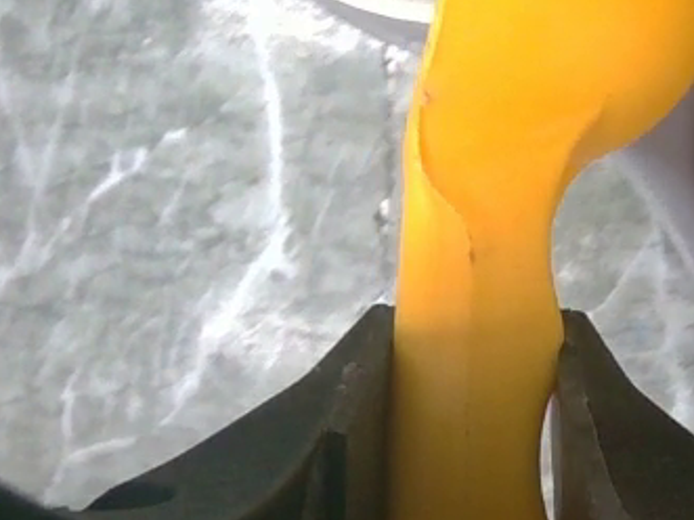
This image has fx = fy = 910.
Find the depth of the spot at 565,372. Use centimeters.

11.1 cm

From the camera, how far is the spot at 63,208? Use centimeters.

30.8 cm

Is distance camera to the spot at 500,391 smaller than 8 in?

yep

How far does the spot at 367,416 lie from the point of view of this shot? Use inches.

4.1 in

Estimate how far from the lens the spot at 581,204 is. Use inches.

9.6 in

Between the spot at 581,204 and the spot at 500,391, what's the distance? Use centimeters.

13.9 cm

